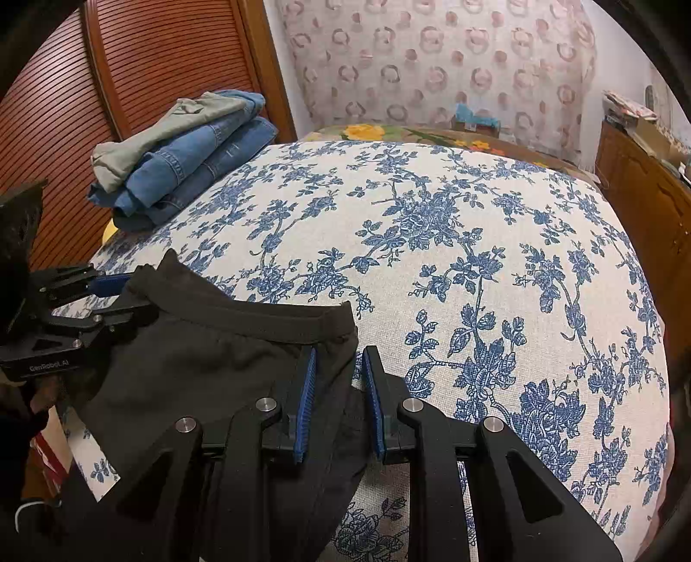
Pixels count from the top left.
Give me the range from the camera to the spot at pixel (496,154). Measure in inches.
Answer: 34.4 inches, roughly.
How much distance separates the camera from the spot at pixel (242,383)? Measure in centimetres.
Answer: 12.5 centimetres from the camera.
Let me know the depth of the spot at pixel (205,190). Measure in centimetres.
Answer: Roughly 31.8 centimetres from the viewpoint.
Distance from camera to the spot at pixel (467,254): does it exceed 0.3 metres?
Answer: no
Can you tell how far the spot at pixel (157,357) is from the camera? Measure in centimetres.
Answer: Estimated at 13.4 centimetres.
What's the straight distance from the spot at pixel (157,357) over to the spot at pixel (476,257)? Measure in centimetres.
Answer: roughly 21.6 centimetres
